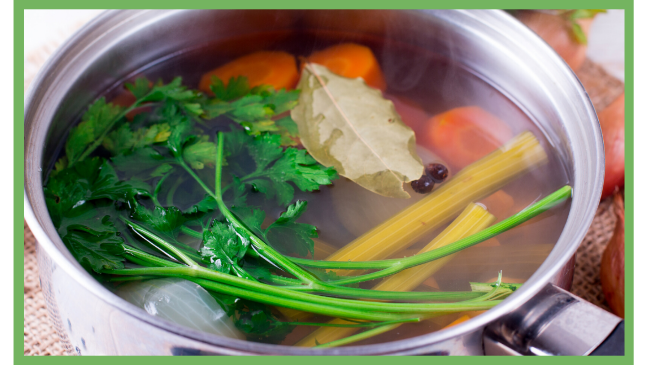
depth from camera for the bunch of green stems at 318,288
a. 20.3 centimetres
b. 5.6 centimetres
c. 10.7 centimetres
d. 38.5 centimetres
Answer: a
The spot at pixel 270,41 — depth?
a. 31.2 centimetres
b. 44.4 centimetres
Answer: a
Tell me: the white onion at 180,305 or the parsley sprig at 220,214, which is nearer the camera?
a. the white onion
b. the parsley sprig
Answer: a
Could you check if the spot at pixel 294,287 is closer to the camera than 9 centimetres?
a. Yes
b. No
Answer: b
